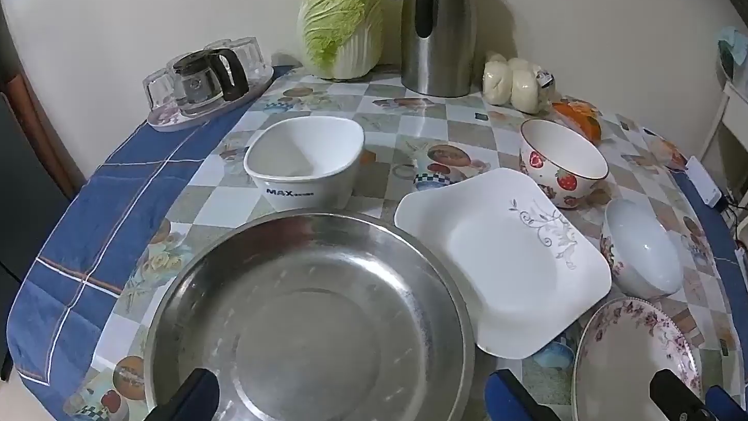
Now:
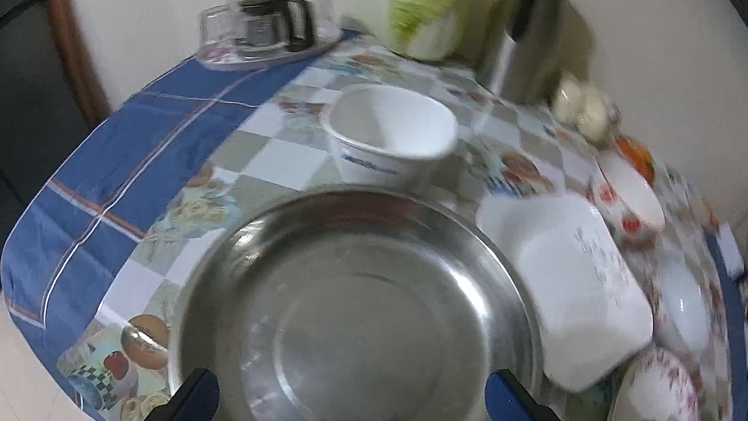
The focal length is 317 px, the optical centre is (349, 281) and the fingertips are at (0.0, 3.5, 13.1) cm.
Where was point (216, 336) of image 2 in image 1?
[180, 365]
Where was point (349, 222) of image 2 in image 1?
[281, 246]
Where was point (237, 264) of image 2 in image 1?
[190, 302]
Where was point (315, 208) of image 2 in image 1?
[250, 241]
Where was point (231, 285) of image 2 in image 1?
[188, 321]
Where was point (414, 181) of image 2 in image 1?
[333, 197]
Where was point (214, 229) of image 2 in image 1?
[175, 276]
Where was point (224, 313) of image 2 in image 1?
[185, 345]
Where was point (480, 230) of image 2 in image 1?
[396, 226]
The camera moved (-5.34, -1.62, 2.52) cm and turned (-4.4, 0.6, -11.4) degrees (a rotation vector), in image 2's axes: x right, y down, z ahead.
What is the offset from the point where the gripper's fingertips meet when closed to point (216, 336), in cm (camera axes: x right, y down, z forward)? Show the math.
Match in image 1: (180, 365)
Lens distortion: too large to triangulate
Estimated depth ≈ 19.8 cm
Right of the camera ≈ -9.0 cm
Down from the camera ≈ 3.7 cm
Offset = (right, down, depth) - fingertips = (-9.0, 3.7, 19.8) - (0.0, 3.5, 13.1) = (-9.0, 0.2, 6.7) cm
Between the fingers? no
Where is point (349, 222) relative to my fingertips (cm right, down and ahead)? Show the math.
Match in image 1: (281, 246)
Lens distortion: small
With the camera's turn undone = (281, 246) rotated by (4.4, -0.6, 11.4) degrees = (287, 208)
Disparity in x = 287 - 349 = -62 px
Pixels from centre = 287 - 349 = -62 px
Depth = (focal length × move right - pixels from centre × move ahead) / disparity = (317 × (-5.34) - (-62) × 2.52) / (-62) = (-1692.78 - (-156.24)) / (-62) = -1536.54 / (-62) = 24.8 cm
Right of the camera = (x - centre x) × depth / focal length = (349 - 349) × 24.8 / 317 = 0.0 cm
Down from the camera = (y - centre y) × depth / focal length = (222 - 281) × 24.8 / 317 = -4.6 cm
Offset = (right, down, depth) - fingertips = (0.0, -4.6, 24.8) - (0.0, 3.5, 13.1) = (0.0, -8.1, 11.7) cm
Between the fingers? no
